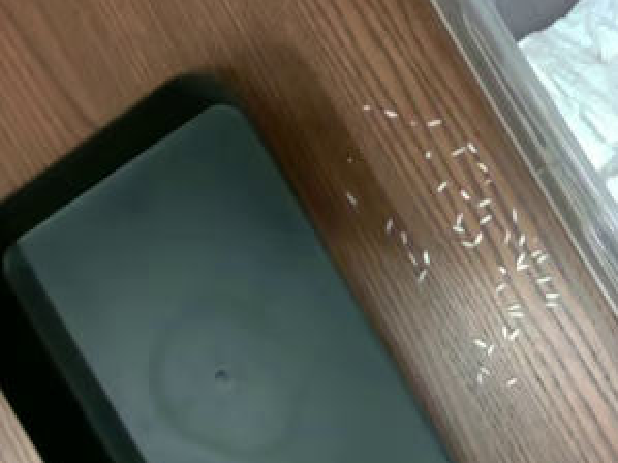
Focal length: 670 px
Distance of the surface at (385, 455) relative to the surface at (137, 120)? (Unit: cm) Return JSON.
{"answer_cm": 21.4}
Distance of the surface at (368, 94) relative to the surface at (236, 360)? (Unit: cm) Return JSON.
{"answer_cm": 15.5}
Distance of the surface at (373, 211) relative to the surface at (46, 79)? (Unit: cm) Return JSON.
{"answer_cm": 19.5}
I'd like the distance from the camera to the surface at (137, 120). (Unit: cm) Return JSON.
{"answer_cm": 34.0}
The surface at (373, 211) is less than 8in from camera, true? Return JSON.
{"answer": false}
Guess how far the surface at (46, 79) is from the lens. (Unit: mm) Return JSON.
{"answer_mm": 372}
